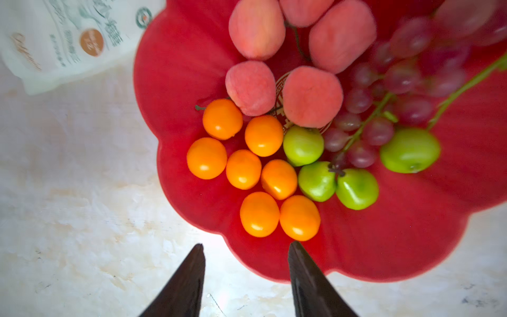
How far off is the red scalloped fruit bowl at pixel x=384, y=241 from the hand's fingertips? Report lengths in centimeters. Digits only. 10.8
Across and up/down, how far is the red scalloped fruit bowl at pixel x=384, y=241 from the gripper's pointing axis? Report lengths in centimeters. right: 10.2; down: 2.6
